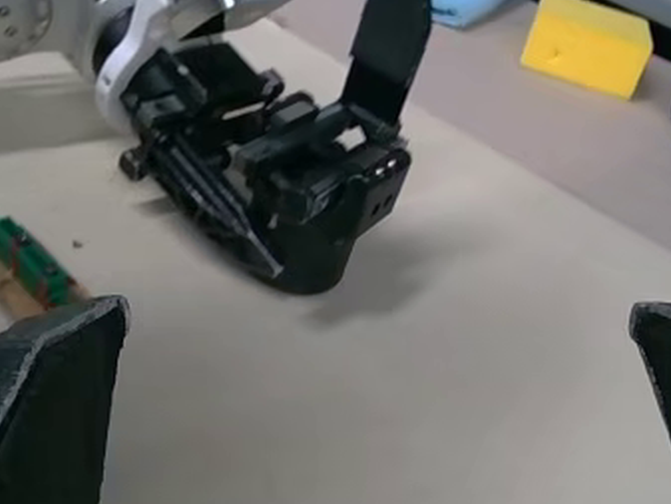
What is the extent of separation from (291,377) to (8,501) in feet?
0.706

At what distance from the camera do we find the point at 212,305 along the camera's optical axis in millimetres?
303

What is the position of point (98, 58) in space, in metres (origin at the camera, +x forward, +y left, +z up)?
(0.373, 0.112, 0.092)

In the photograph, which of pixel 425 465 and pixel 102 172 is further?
pixel 102 172

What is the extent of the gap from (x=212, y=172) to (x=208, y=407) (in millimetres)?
109

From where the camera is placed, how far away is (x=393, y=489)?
0.817ft

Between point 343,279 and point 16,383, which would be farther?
point 343,279

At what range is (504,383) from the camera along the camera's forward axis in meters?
0.304

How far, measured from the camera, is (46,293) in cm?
28.0

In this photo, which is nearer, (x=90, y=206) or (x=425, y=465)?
(x=425, y=465)

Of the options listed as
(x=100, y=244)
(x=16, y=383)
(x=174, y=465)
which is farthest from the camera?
(x=100, y=244)

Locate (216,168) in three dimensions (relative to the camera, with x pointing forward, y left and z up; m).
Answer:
(0.329, 0.049, 0.035)

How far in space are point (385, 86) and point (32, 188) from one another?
6.26 inches

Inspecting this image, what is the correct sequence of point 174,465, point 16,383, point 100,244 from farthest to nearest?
point 100,244
point 174,465
point 16,383

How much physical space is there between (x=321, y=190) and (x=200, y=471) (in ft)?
0.362

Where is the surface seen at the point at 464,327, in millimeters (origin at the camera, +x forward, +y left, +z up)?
(328, -55, -31)

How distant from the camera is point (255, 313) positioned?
30.5 cm

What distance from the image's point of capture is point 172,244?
331mm

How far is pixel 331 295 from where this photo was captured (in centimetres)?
32.6

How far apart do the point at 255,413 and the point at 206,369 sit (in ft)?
0.083

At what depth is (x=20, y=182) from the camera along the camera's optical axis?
343 millimetres

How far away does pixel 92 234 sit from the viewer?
12.75 inches

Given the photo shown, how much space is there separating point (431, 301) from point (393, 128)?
0.076 m
